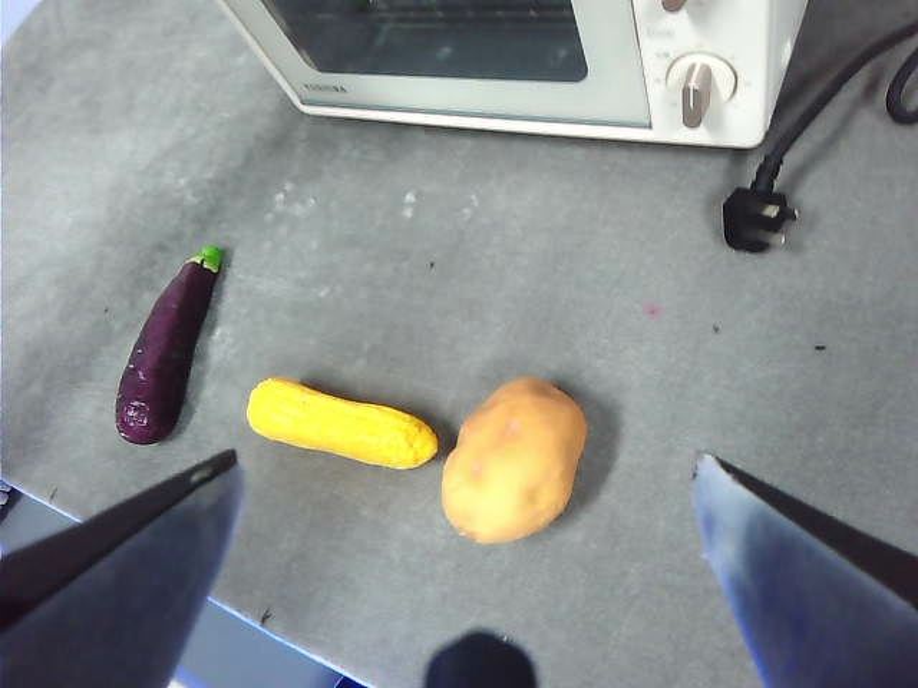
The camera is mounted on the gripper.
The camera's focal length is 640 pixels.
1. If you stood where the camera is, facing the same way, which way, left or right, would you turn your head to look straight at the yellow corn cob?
left
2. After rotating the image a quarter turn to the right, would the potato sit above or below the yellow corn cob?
below
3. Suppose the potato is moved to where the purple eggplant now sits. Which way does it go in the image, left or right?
left
